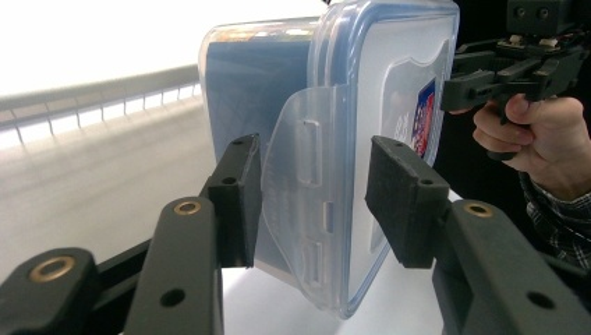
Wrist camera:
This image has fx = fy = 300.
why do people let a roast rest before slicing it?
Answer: resting helps the meat hold on to its juices when it's cut.
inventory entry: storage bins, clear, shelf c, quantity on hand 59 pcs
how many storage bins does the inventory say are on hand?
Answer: 59 pcs
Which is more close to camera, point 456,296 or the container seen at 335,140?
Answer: point 456,296
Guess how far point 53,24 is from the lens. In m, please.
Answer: 0.418 meters
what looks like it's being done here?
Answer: someone seems to be handling a plastic container with hand-held grippers.
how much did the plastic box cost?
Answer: can't tell from the photo
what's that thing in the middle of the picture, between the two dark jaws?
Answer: it's a see-through, bluish plastic container with a label on one side.
